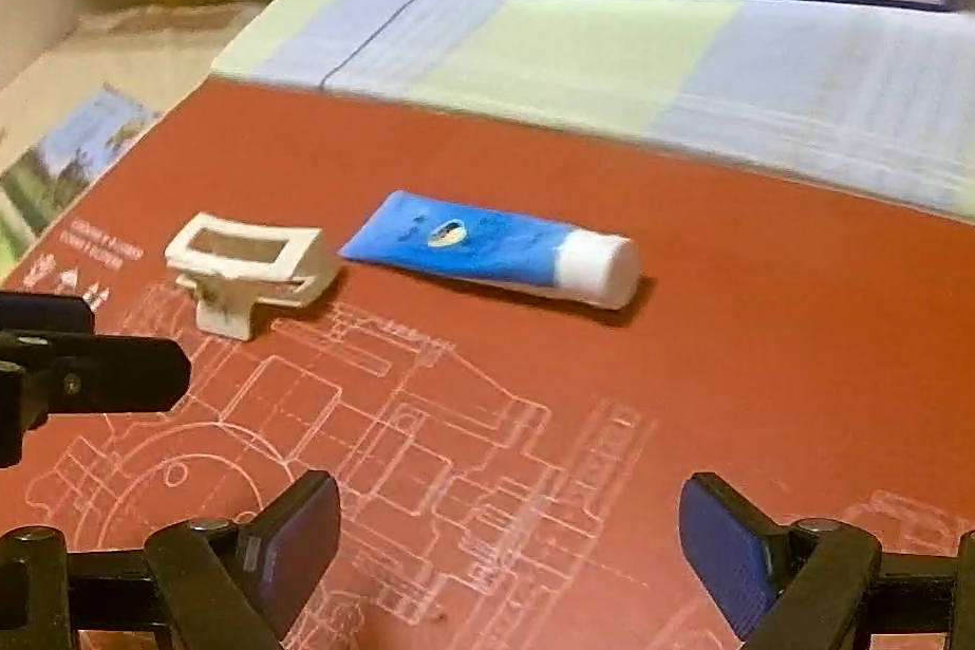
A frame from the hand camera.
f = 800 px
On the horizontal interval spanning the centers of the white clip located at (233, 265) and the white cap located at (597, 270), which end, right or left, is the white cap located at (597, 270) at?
right
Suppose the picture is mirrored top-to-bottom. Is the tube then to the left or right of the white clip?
right
